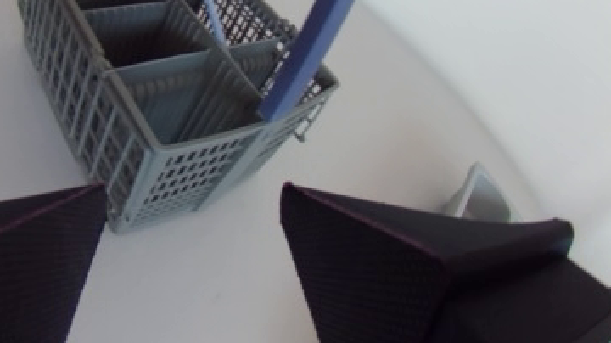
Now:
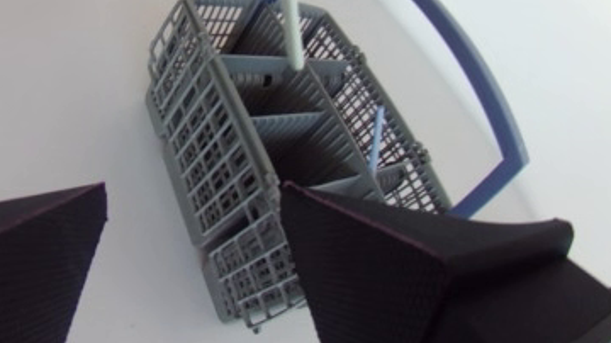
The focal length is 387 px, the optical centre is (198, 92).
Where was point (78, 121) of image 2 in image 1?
out of view
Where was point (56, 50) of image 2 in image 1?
out of view
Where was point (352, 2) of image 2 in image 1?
out of view
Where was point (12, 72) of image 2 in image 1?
out of view
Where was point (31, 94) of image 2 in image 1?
out of view
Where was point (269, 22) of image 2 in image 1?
out of view
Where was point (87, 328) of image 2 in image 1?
out of view
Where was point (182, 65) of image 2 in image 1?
out of view
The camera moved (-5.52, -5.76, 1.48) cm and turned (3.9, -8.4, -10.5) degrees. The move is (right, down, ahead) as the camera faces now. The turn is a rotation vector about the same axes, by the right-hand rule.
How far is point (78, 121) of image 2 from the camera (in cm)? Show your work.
In image 1: out of view, so can't triangulate
Depth by eye ≈ 30.7 cm
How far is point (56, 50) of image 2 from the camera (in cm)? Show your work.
In image 1: out of view, so can't triangulate
Depth by eye ≈ 34.8 cm
